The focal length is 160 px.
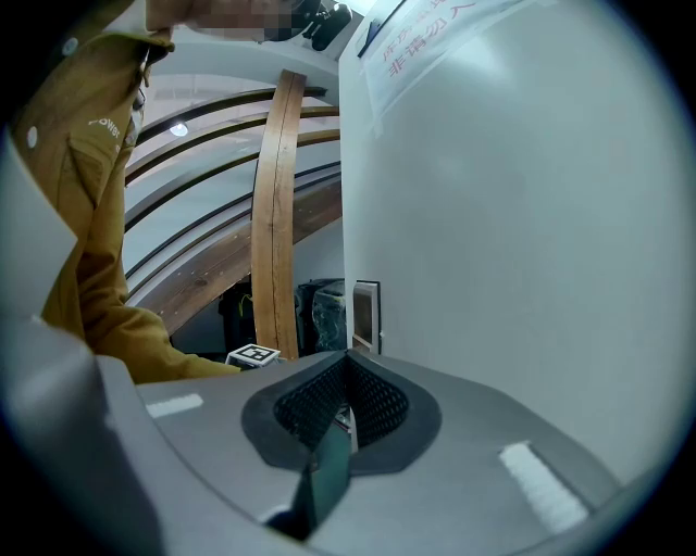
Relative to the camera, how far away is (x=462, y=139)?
0.108 meters

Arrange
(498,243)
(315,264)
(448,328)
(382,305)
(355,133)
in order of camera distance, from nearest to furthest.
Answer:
(498,243) → (448,328) → (382,305) → (355,133) → (315,264)

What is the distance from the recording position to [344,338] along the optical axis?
0.938 metres

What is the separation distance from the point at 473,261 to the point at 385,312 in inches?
5.15

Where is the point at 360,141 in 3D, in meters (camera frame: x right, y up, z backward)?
(0.024, 0.283, -0.291)

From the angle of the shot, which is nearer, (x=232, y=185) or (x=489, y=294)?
(x=489, y=294)

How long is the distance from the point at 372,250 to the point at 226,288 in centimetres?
62.5

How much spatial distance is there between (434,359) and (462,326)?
1.85 inches

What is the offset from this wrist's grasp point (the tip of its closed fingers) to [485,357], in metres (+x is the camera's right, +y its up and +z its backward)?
(0.111, -0.010, 0.011)

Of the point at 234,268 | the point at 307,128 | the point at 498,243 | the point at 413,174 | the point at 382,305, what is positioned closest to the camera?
the point at 498,243

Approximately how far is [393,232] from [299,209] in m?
0.631

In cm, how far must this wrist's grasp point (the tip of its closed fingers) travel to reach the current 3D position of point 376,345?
13.7

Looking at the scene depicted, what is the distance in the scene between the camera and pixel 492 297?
3.85 inches

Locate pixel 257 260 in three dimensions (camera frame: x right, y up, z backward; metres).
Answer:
(-0.320, 0.053, -0.527)

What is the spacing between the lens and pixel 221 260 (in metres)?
0.557

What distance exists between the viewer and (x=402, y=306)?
0.187m

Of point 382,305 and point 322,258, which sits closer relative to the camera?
point 382,305

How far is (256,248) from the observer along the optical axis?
525 millimetres

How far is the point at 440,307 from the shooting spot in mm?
139

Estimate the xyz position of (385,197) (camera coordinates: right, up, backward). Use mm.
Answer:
(53, 113, -221)

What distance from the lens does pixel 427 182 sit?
0.498ft

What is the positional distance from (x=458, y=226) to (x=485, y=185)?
41 mm

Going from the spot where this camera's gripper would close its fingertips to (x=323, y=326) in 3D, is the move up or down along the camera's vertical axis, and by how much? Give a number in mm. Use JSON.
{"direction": "down", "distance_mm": 278}

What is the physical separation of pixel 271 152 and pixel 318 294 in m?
0.841

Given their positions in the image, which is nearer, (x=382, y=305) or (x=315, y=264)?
(x=382, y=305)

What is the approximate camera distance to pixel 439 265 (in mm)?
143

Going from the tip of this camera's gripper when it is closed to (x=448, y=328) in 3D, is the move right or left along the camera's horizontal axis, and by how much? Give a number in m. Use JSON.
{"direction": "right", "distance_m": 0.096}
